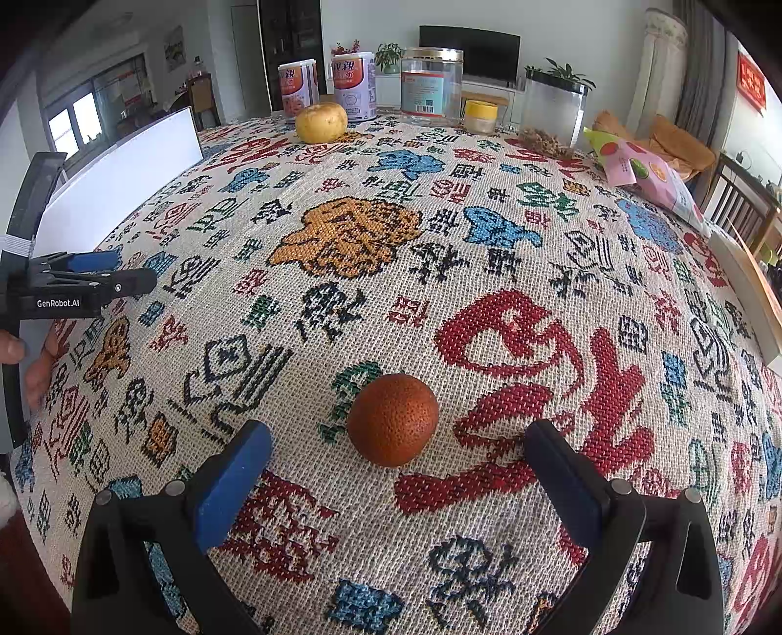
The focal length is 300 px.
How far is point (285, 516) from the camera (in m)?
0.091
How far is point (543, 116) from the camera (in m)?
0.276
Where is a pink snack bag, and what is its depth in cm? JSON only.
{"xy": [625, 161], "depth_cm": 23.2}
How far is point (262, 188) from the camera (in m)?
0.244
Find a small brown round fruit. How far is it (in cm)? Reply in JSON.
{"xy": [392, 419], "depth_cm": 8.9}
